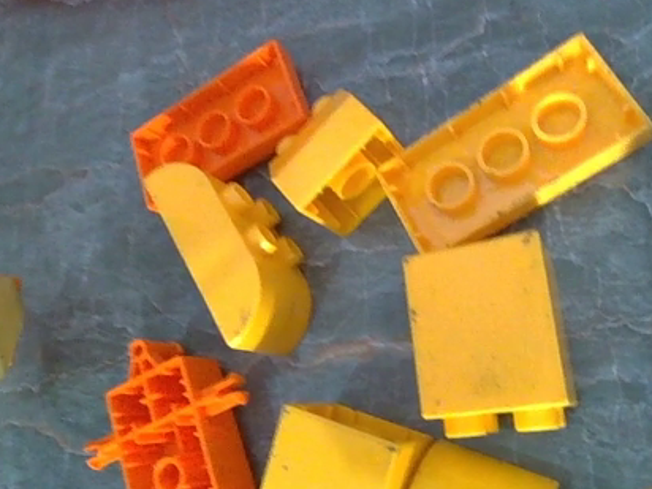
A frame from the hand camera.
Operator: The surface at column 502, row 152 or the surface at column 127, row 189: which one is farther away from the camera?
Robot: surface at column 127, row 189
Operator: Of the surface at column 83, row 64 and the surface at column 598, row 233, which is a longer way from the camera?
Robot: surface at column 83, row 64
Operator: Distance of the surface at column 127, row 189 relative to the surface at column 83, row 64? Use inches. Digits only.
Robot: 2.7
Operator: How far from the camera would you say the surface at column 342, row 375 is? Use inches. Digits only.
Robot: 7.2
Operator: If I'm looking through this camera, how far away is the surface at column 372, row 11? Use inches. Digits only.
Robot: 8.2
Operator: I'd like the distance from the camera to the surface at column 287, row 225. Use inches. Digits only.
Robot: 8.0
